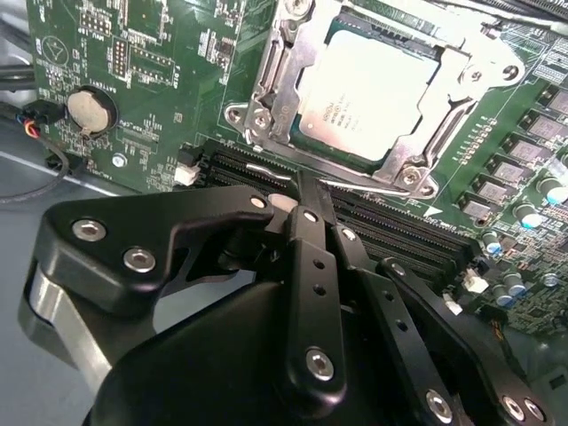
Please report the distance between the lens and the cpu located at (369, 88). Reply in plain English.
Approximately 13.5 centimeters.
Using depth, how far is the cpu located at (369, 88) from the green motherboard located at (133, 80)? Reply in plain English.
10.5 centimeters
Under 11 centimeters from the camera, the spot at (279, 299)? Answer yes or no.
Yes.
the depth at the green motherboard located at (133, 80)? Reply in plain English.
It's about 15.8 centimeters away.
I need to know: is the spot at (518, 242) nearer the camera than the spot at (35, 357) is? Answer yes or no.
No.
